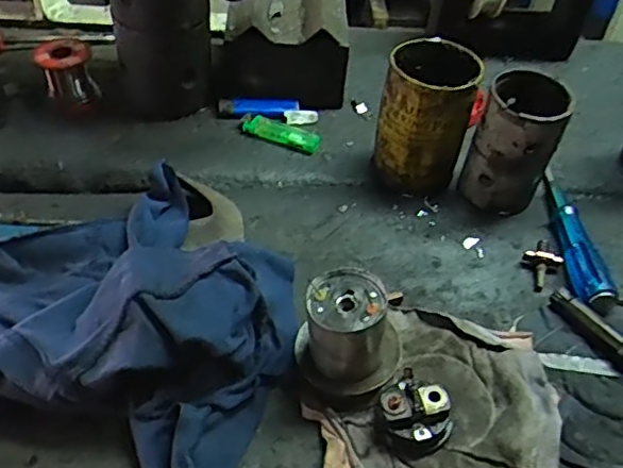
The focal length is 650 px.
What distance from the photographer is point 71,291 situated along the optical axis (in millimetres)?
460

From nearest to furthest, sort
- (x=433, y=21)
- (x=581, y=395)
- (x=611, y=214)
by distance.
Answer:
(x=581, y=395) < (x=611, y=214) < (x=433, y=21)

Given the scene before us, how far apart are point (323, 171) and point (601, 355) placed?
0.934ft

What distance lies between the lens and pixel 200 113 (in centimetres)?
65.9

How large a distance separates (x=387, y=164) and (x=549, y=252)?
158 mm

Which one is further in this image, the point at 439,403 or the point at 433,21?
the point at 433,21

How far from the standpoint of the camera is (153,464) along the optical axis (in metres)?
0.39

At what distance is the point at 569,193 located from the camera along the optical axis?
2.040 ft

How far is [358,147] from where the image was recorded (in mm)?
635

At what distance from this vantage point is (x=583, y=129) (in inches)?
27.36

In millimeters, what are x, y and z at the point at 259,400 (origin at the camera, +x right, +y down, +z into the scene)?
(-35, 114, 441)

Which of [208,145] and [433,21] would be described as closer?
[208,145]

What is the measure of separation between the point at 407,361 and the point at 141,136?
13.52 inches

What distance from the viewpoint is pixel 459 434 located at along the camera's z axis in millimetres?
415

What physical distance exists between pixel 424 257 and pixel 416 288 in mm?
34

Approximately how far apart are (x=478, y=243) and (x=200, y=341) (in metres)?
0.27

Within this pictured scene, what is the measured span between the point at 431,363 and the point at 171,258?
20.0 cm

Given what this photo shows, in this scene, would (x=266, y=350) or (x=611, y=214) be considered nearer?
(x=266, y=350)

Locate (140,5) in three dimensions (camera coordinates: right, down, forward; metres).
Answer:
(-0.151, -0.202, 0.571)

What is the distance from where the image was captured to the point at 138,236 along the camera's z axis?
50.0 cm

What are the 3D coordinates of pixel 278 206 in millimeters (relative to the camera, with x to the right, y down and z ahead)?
(-30, -24, 578)

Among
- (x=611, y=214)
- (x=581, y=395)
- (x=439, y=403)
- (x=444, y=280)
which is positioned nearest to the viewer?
(x=439, y=403)

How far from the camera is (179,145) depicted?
24.55 inches
